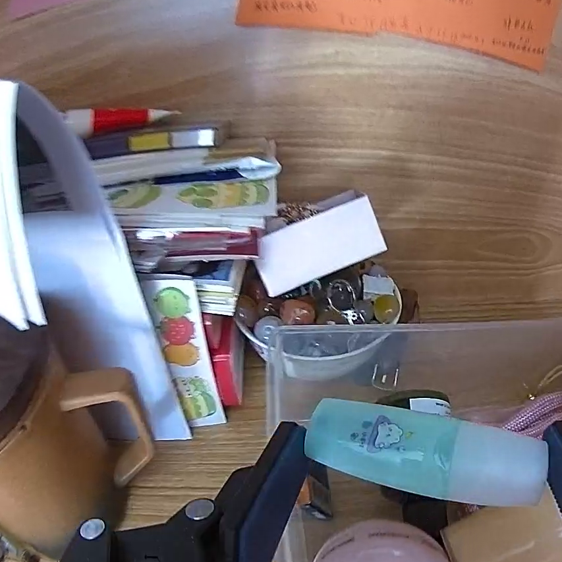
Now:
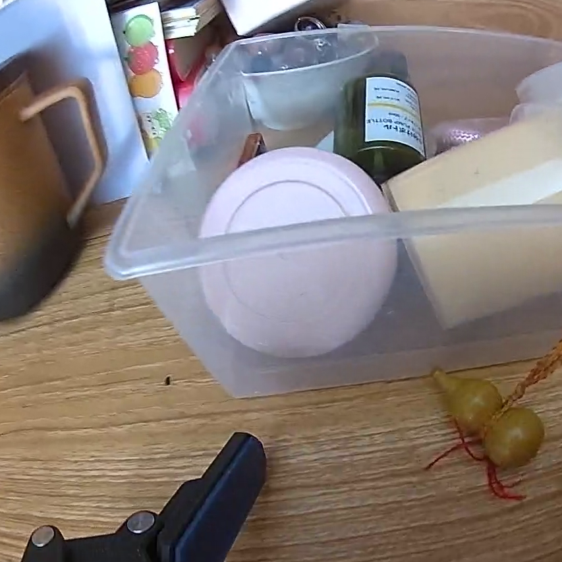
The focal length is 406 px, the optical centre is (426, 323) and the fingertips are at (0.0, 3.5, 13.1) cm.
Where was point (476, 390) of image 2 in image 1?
out of view
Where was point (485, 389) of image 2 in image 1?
out of view
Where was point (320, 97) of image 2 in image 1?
[350, 370]
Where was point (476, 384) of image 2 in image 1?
out of view
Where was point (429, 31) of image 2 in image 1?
[461, 331]
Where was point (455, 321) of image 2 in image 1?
out of view
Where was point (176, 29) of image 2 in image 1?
[213, 305]
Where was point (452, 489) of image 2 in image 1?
out of view
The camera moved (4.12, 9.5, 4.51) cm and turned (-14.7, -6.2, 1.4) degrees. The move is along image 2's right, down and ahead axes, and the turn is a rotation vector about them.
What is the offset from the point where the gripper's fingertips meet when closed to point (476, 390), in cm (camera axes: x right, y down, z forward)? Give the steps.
Same point in image 1: out of view, so can't triangulate
Depth ≈ 12.2 cm
Right of the camera = (x − centre x) × depth / focal length = (476 − 426) × 12.2 / 406 = 1.5 cm
Down from the camera = (y − centre y) × depth / focal length = (390 − 323) × 12.2 / 406 = 2.0 cm
Offset = (right, down, depth) − fingertips = (1.5, 2.0, 12.2) − (0.0, 3.5, 13.1) = (1.5, -1.5, -0.9) cm
Would the fingertips close on that exact spot? maybe
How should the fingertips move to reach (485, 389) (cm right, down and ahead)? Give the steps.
Same point in image 1: out of view, so can't triangulate
Depth ≈ 12.3 cm
Right of the camera = (x − centre x) × depth / focal length = (485 − 426) × 12.3 / 406 = 1.8 cm
Down from the camera = (y − centre y) × depth / focal length = (389 − 323) × 12.3 / 406 = 2.0 cm
Offset = (right, down, depth) − fingertips = (1.8, 2.0, 12.3) − (0.0, 3.5, 13.1) = (1.8, -1.5, -0.8) cm
Would the fingertips close on that exact spot? maybe
